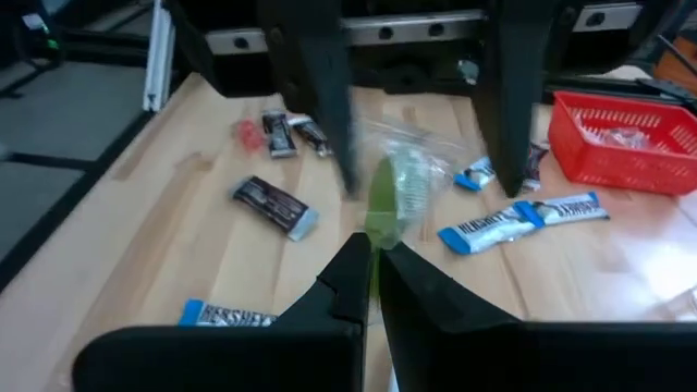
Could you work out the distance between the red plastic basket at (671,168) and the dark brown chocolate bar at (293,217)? 37.6 cm
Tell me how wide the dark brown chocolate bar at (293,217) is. 2.7 cm
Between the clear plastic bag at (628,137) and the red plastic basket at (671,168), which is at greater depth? the clear plastic bag
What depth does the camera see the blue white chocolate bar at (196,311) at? 23.8 cm
